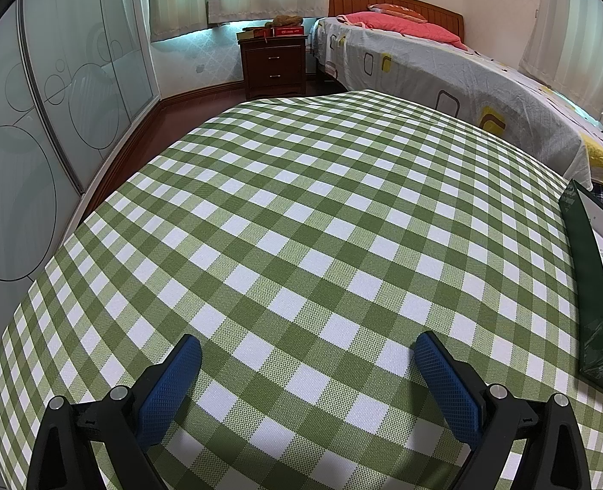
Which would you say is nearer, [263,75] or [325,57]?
[325,57]

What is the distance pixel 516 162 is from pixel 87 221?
45.8 cm

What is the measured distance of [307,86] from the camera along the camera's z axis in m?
1.849

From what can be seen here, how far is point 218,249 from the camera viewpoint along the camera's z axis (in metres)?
0.148

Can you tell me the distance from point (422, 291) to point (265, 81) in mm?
1969

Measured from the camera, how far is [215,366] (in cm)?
10.5

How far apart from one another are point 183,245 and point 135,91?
1937mm

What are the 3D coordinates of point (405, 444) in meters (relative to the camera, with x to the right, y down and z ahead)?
(0.043, 0.082, 0.079)

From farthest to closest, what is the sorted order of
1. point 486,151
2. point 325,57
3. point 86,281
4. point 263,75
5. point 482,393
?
1. point 263,75
2. point 325,57
3. point 486,151
4. point 86,281
5. point 482,393

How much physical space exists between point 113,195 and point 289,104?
0.229 meters

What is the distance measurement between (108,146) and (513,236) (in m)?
1.613

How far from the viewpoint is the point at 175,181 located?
0.642ft

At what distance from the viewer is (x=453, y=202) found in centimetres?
17.3

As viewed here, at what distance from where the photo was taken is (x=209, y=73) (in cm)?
176.3

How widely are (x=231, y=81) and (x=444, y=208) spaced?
2.295m

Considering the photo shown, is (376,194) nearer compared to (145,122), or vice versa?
(376,194)

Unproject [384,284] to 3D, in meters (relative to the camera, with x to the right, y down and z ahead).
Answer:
(0.043, 0.020, 0.131)

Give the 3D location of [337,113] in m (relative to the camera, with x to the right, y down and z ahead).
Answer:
(0.041, -0.153, 0.276)

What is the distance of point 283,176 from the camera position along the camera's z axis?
0.192 metres

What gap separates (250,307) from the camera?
0.124m

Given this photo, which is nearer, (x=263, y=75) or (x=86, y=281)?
(x=86, y=281)

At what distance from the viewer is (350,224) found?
0.158 meters

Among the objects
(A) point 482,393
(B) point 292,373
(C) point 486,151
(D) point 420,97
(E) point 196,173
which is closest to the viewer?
(A) point 482,393
